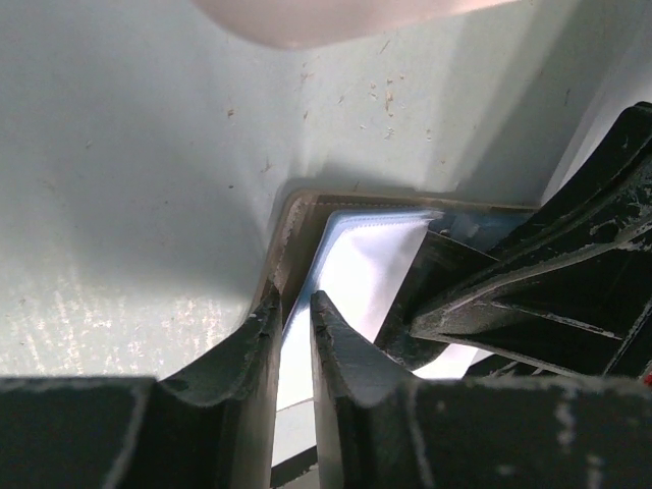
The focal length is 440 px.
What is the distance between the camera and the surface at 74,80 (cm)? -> 8.3 cm
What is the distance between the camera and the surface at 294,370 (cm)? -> 18.1 cm
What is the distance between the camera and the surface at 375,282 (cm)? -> 17.6 cm
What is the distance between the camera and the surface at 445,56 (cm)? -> 13.6 cm
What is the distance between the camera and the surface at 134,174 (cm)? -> 10.0 cm
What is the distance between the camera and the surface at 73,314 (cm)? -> 11.0 cm
